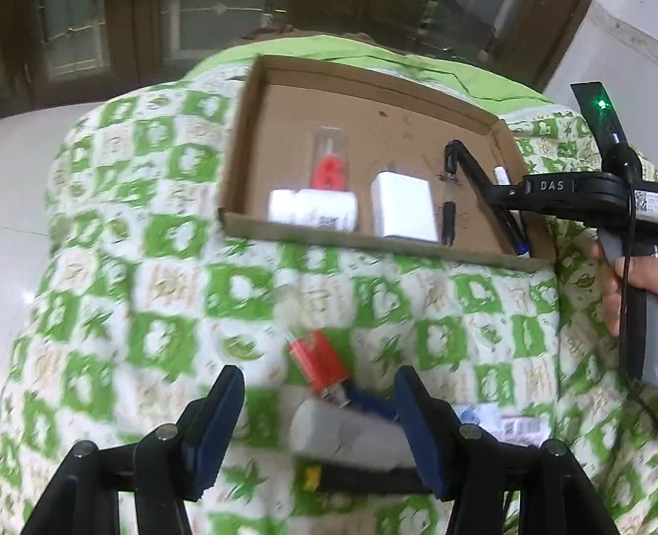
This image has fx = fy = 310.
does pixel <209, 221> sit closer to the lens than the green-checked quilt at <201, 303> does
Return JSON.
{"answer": false}
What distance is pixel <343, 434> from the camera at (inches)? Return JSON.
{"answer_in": 5.2}
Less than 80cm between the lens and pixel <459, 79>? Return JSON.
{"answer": true}
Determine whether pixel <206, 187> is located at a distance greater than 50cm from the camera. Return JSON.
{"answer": false}
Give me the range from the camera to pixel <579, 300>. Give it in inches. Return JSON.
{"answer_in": 9.0}
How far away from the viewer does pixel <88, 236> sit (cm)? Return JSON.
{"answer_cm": 18.2}
